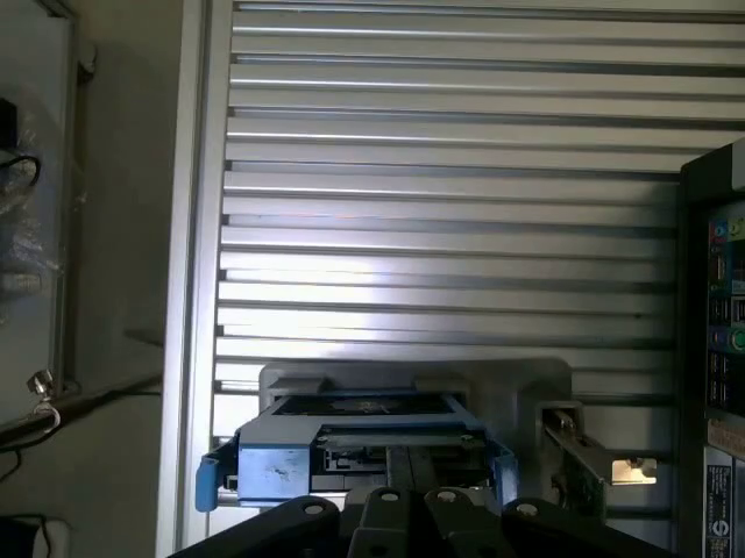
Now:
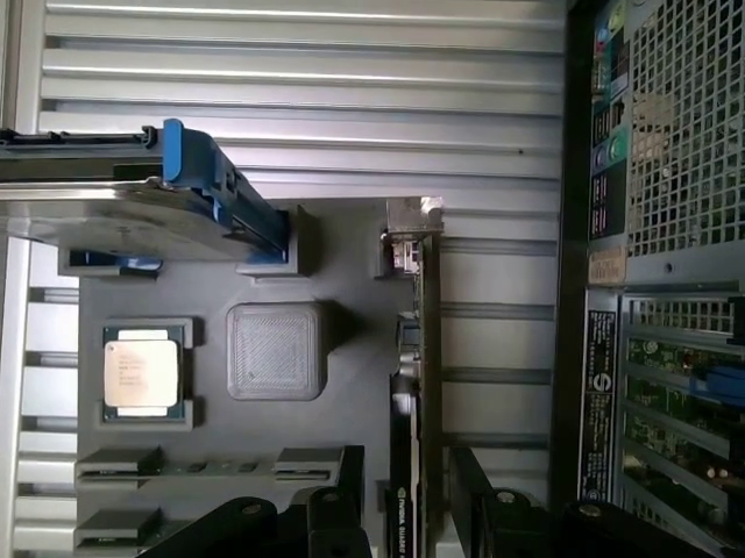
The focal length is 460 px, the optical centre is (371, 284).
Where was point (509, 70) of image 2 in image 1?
[628, 244]
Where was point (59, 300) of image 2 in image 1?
hidden
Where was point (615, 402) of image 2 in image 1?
[732, 546]
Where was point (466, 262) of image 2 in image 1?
[593, 413]
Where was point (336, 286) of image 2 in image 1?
hidden
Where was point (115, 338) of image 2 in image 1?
hidden
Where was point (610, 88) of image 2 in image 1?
[731, 284]
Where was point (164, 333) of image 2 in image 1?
hidden
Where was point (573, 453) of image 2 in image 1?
out of view
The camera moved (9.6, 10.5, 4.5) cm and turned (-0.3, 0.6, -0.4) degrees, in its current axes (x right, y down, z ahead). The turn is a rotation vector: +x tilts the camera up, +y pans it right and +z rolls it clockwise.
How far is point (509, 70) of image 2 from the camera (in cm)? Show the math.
Same point in image 1: (628, 244)
Lens distortion: small
Without the rotation = (628, 244) rotated by (0.3, -0.6, 0.4) degrees = (622, 244)
Shift in y = 244 - 70 = 174 px
Pixels from centre = 244 - 284 = -40 px
Depth = (focal length * move down - pixels from centre * move ahead) / shift = (460 * 10.5 - (-40) * 4.5) / 174 = (4830 - (-180)) / 174 = 5010 / 174 = 28.8 cm
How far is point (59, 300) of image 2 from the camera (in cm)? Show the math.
Same point in image 1: hidden, so can't triangulate
Depth by eye ~ 28.3 cm
